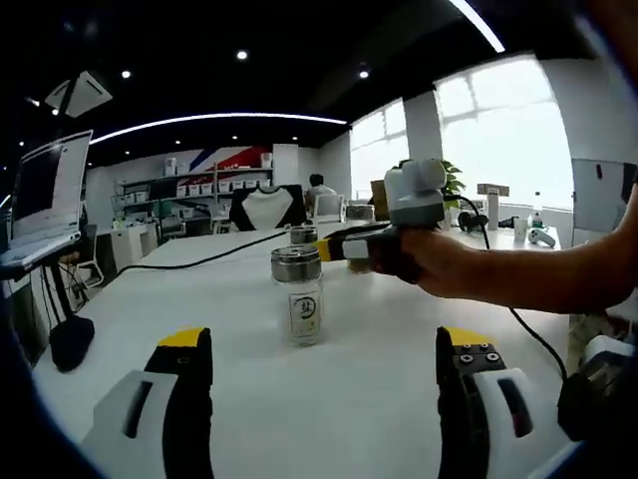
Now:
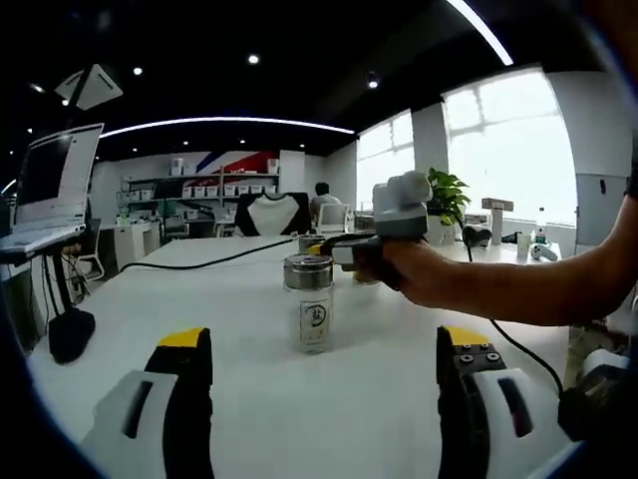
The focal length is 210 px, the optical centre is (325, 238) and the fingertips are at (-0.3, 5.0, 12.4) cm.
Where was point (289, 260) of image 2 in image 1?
[276, 253]
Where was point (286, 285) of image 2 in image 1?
[274, 279]
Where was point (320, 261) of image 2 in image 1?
[307, 253]
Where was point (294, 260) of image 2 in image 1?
[281, 253]
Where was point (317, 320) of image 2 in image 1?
[307, 313]
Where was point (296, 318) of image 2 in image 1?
[286, 311]
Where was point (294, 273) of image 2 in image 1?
[282, 266]
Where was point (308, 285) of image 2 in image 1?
[296, 278]
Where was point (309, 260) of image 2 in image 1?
[296, 252]
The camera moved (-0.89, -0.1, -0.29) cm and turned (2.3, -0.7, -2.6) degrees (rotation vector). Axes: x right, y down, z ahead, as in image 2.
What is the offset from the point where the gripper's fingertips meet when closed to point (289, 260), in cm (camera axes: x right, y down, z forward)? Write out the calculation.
Match in image 1: (276, 253)
Lens distortion: small
With the camera's turn undone = (276, 253) rotated by (-2.3, 0.7, 2.6) degrees = (278, 259)
Shift in x = 278 − 289 = -11 px
Pixels from centre = 278 − 325 = -47 px
Depth = (focal length × move right − pixels from centre × move ahead) ÷ shift = (210 × (-0.89) − (-47) × (-0.29)) ÷ (-11) = (-186.9 − 13.63) ÷ (-11) = -200.53 ÷ (-11) = 18.2 cm
Right of the camera = (x − centre x) × depth ÷ focal length = (289 − 325) × 18.2 ÷ 210 = -3.1 cm
Down from the camera = (y − centre y) × depth ÷ focal length = (260 − 238) × 18.2 ÷ 210 = 1.9 cm
From the fingertips = (right, down, depth) − fingertips = (-3.1, 1.9, 18.2) − (-0.3, 5.0, 12.4) = (-2.8, -3.1, 5.8) cm
Would closing now pinch that exact spot? no
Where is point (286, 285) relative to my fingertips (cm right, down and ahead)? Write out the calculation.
Match in image 1: (274, 279)
Lens distortion: small
With the camera's turn undone = (274, 279) rotated by (-2.3, 0.7, 2.6) degrees = (274, 285)
Shift in x = 274 − 286 = -12 px
Pixels from centre = 274 − 325 = -51 px
Depth = (focal length × move right − pixels from centre × move ahead) ÷ shift = (210 × (-0.89) − (-51) × (-0.29)) ÷ (-12) = (-186.9 − 14.79) ÷ (-12) = -201.69 ÷ (-12) = 16.8 cm
Right of the camera ≈ -3.2 cm
Down from the camera ≈ 3.9 cm
From the fingertips = (right, down, depth) − fingertips = (-3.2, 3.9, 16.8) − (-0.3, 5.0, 12.4) = (-2.9, -1.1, 4.4) cm
Would closing now pinch that exact spot? no
